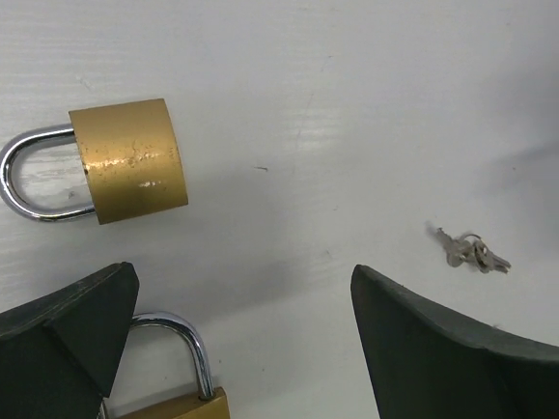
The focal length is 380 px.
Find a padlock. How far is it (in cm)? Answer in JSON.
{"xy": [130, 160], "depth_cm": 15.9}
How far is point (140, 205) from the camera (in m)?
0.163
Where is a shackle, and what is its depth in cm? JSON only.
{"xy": [165, 320], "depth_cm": 17.7}
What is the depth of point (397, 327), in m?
0.101
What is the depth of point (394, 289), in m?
0.113
